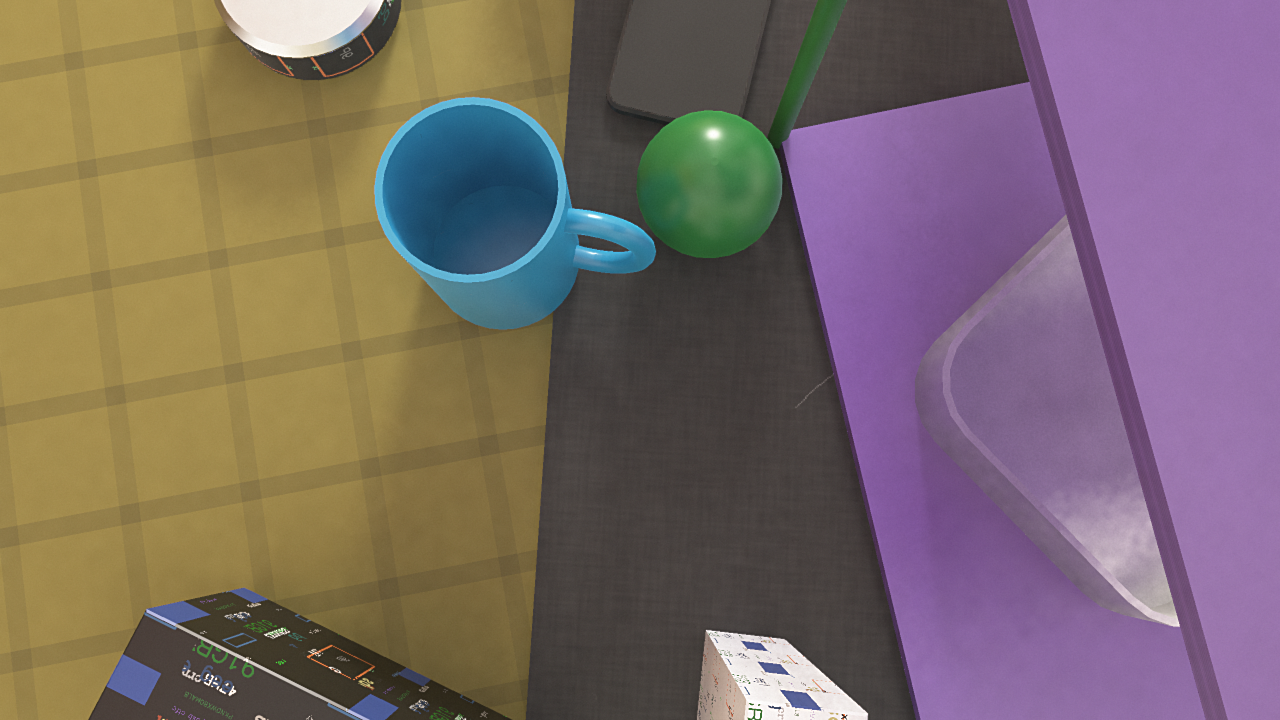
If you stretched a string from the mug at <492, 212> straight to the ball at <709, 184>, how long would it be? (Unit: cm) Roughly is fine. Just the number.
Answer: 12
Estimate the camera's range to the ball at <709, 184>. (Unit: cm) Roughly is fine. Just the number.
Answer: 44
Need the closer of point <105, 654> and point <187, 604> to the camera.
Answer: point <187, 604>
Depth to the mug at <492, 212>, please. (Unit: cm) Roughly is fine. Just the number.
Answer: 50
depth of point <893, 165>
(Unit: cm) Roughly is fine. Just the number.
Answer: 50
